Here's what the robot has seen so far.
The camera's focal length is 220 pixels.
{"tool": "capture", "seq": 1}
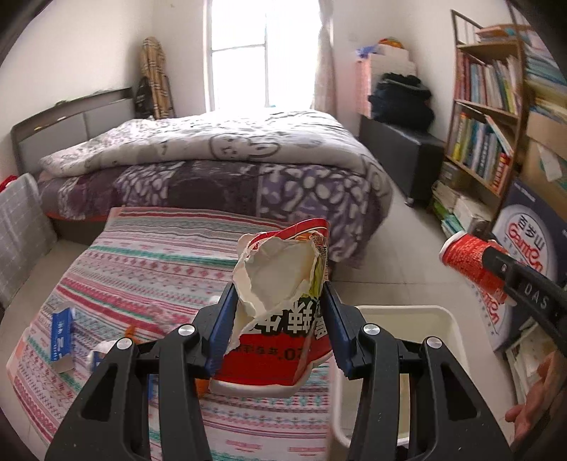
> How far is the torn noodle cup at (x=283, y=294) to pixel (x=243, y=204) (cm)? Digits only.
45.6
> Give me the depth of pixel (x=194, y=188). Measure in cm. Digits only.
54.3
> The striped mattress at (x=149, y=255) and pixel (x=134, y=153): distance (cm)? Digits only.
49.8
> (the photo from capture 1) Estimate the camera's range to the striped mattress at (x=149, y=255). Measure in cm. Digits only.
40.1
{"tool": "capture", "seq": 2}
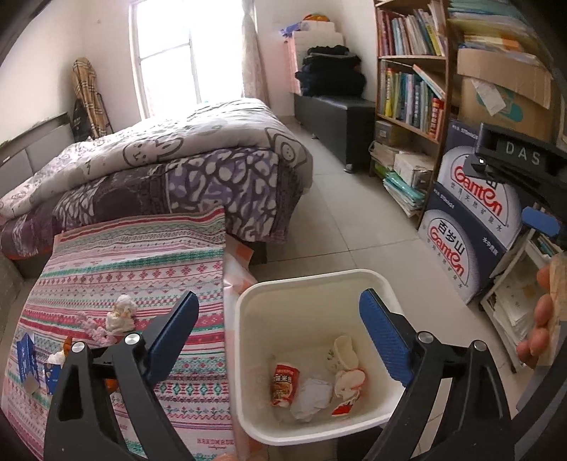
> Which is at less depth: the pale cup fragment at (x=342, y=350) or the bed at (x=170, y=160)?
pale cup fragment
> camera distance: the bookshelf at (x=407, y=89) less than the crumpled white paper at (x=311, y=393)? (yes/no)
no
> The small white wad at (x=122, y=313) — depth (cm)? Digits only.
24.3
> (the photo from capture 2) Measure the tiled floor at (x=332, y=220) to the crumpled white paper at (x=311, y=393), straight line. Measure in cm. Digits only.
65.0
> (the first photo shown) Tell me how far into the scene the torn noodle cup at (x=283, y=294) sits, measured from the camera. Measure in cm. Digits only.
10.2
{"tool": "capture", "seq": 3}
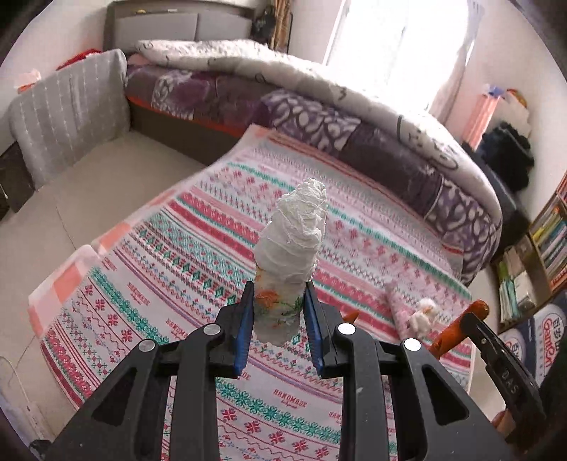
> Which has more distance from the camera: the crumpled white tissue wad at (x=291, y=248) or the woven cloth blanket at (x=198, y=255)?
woven cloth blanket
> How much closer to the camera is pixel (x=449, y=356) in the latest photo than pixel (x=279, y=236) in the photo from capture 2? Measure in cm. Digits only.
31.5
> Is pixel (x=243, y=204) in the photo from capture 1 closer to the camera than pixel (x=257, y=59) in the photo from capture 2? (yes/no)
yes
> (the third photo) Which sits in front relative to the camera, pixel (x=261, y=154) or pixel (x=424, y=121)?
pixel (x=261, y=154)
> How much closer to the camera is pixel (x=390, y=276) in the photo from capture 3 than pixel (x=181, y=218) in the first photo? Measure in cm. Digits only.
19.2
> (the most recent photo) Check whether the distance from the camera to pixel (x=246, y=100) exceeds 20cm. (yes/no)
yes
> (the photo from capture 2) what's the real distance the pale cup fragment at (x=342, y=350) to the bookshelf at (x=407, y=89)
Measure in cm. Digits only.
100.2
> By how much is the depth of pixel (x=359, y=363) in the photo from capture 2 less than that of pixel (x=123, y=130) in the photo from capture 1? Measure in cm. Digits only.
94.7
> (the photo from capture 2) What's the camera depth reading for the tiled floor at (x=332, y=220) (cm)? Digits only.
85.8
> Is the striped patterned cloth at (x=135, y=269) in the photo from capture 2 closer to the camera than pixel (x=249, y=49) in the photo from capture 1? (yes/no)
yes
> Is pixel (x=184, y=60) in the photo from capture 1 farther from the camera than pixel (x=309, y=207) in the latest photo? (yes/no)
yes
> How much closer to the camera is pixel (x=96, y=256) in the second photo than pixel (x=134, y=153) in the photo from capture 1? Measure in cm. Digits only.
27.6
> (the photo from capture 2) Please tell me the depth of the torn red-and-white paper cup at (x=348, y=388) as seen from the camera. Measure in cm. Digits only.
34.4
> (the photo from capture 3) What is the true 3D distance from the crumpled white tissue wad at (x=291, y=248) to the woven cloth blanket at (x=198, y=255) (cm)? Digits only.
21.6
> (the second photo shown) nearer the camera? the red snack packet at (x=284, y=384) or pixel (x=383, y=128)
red snack packet at (x=284, y=384)
